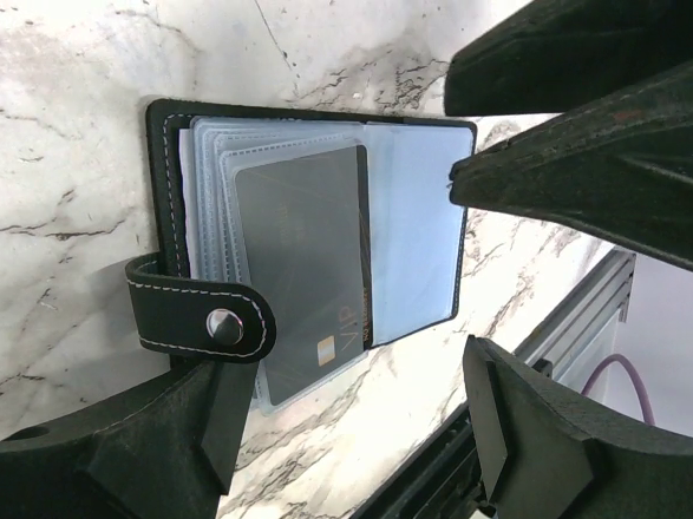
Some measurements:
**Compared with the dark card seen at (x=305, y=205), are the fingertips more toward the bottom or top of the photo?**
Bottom.

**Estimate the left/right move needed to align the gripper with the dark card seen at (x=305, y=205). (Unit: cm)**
Left by 1.7 centimeters.

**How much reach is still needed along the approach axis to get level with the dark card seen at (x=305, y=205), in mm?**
38 millimeters.

